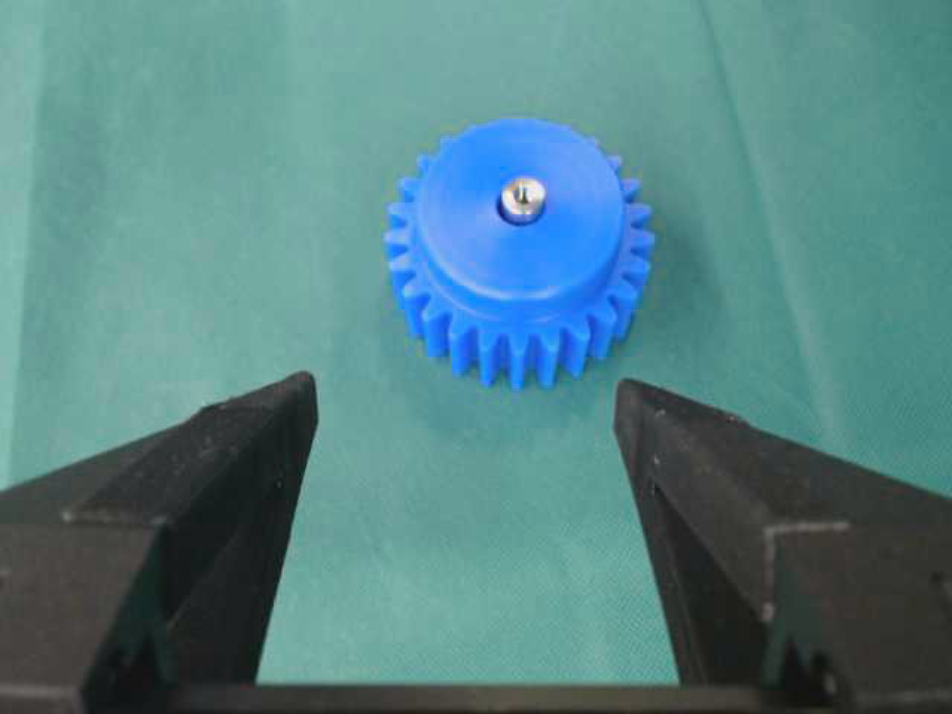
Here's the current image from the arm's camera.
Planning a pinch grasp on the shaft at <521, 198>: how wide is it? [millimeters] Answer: 12 mm.
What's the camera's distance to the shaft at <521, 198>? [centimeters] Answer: 26.9 cm.
